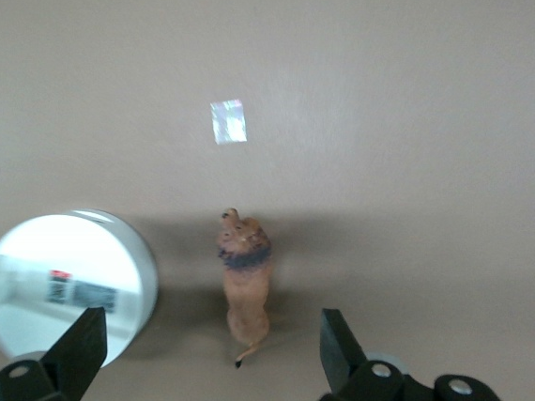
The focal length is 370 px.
Input: In this image, how far are the gripper's fingertips from the small brown lion figurine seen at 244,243, in cm? Number only.
Output: 5.6
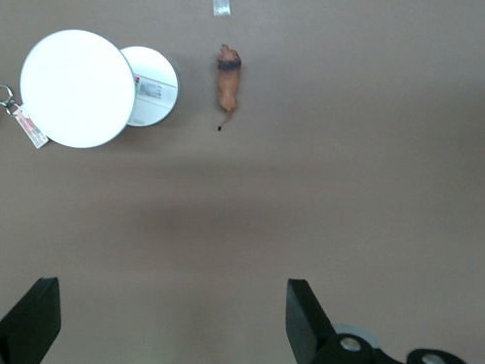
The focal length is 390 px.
Input: In this image, how far are the gripper's fingertips from the small brown lion figurine seen at 230,64, in cm? Number only.
Output: 40.5
